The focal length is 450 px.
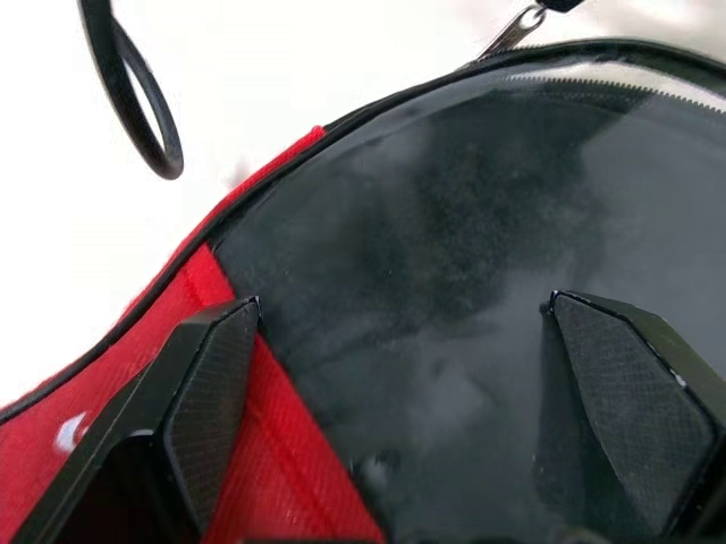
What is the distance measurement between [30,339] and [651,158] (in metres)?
0.17

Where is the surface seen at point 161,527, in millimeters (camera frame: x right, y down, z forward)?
(-28, 37, 62)

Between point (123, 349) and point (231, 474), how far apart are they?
4.0cm

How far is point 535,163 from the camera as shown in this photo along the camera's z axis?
119 millimetres

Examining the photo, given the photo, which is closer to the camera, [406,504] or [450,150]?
[406,504]

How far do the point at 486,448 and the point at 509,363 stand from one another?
1.9 centimetres

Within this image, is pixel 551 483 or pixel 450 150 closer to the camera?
pixel 551 483

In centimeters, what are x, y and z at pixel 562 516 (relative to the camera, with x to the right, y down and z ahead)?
(3.7, 4.4, 7.8)

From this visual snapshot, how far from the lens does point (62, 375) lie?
4.25 inches

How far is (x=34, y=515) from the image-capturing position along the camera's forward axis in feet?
0.17

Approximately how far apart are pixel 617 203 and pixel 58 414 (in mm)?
141

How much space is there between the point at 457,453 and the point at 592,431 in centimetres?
2.7

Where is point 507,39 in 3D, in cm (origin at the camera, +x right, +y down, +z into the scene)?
(5.0, -7.6, 14.5)

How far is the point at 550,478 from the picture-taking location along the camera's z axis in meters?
0.08

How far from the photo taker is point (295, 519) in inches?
3.14

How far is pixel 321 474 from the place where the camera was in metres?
0.08

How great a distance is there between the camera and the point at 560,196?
0.377 feet

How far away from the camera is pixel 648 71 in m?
0.13

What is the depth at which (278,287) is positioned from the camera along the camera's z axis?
10.7cm

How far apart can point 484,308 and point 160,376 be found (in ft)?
0.23
